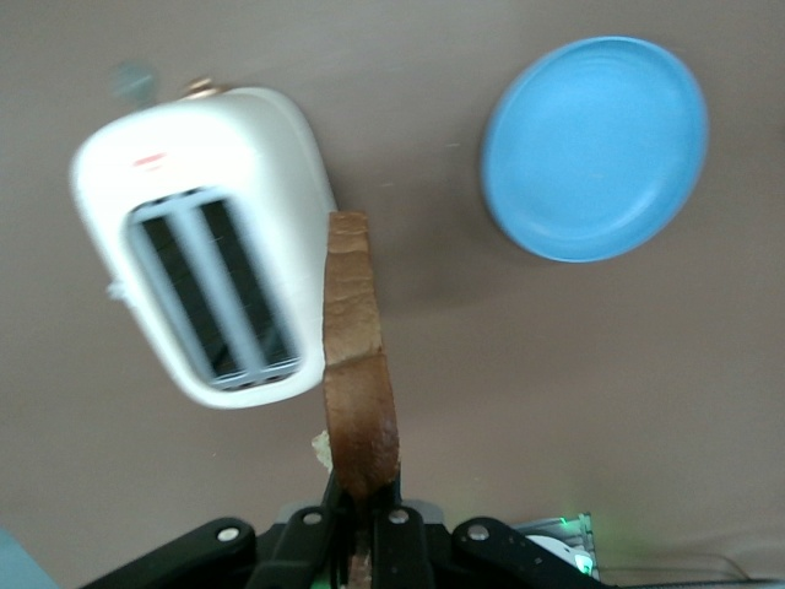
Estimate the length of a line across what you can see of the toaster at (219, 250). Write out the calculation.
True span ~ 21.8 cm
Endpoints: (173, 103), (267, 402)
Span in the image = sqrt((267 - 173)**2 + (402 - 103)**2) = 313 px
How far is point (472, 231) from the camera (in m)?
0.482
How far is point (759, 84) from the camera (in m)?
0.431
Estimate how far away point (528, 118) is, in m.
0.429
